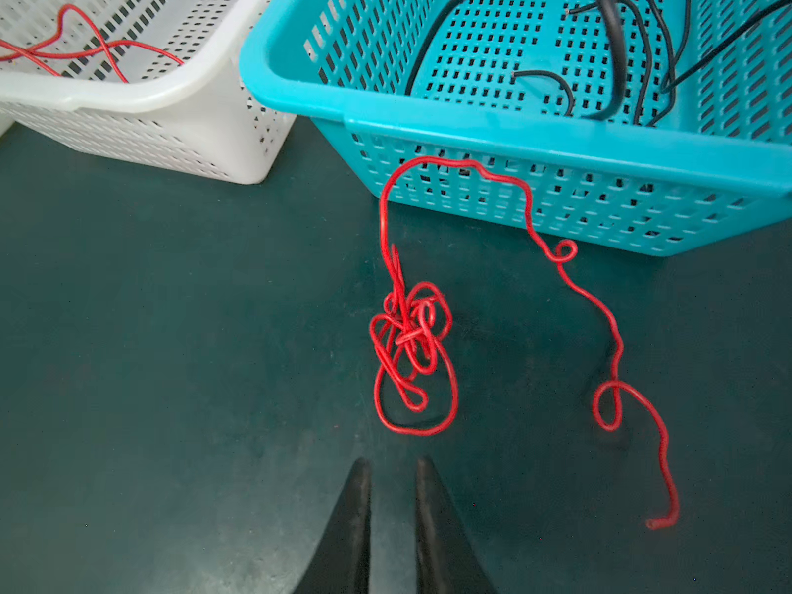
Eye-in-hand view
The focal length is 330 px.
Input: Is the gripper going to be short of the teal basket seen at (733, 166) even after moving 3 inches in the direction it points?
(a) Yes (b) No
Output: (b)
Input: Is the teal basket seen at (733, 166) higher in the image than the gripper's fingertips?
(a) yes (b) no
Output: (a)
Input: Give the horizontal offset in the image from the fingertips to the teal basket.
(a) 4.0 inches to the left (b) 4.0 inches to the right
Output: (b)
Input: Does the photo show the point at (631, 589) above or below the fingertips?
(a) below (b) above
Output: (a)
